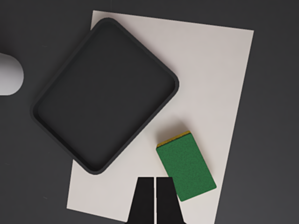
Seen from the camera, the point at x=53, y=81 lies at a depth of 32 cm.
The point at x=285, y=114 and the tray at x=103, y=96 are 29 cm apart.
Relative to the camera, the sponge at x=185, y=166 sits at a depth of 29 cm.
